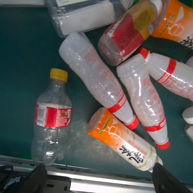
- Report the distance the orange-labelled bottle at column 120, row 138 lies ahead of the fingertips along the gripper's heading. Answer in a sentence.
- The gripper's remaining advance to be level with the orange-labelled bottle at column 120, row 138 is 9.3 cm.
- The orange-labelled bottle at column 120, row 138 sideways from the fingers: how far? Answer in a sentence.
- The sideways correction needed to align the end effector with the orange-labelled bottle at column 120, row 138 is 4.3 cm right.
